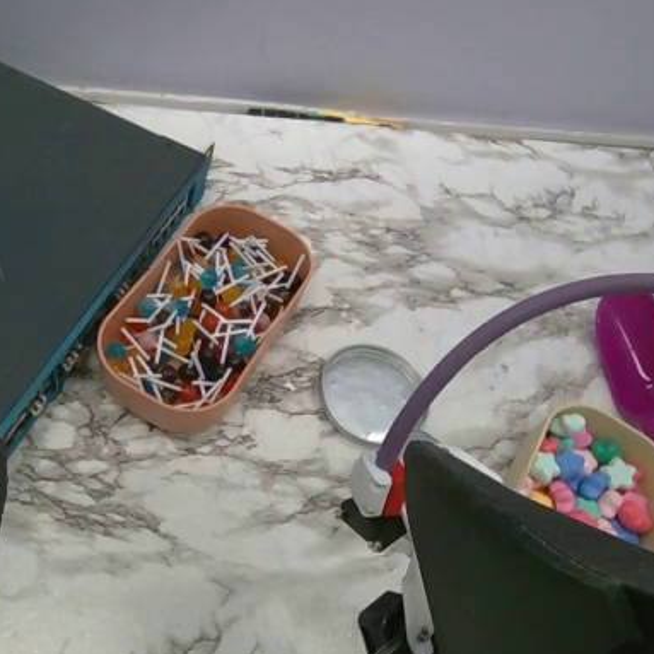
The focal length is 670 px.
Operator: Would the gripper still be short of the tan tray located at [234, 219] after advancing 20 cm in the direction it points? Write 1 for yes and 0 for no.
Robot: 1
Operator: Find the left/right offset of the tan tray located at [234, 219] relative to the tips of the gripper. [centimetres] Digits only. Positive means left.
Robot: -0.7
